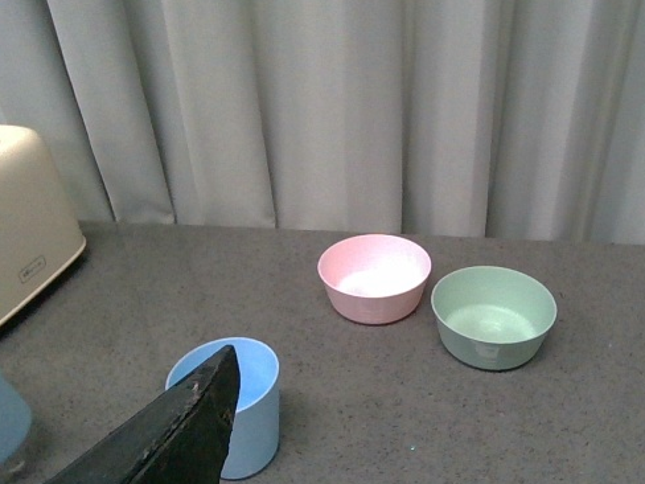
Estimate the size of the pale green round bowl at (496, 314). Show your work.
Physical size ≈ 11.5 cm
Edges: (436, 318), (555, 318)
Apparent size = 555 - 436 = 119 px
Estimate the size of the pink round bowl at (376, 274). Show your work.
Physical size ≈ 11.4 cm
Edges: (321, 279), (427, 279)
Apparent size = 427 - 321 = 106 px
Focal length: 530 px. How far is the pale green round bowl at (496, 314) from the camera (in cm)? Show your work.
Depth = focal length * physical size / apparent size = 530 * 11.5 / 119 = 51.2 cm
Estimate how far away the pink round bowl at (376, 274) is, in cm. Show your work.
Depth = focal length * physical size / apparent size = 530 * 11.4 / 106 = 57.0 cm
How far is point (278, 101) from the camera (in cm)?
63.7
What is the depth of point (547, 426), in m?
0.435
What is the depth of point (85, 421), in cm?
43.8
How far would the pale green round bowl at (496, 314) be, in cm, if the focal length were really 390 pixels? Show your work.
Depth = focal length * physical size / apparent size = 390 * 11.5 / 119 = 37.7 cm
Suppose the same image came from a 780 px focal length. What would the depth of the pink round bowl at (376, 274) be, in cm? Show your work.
Depth = focal length * physical size / apparent size = 780 * 11.4 / 106 = 83.9 cm
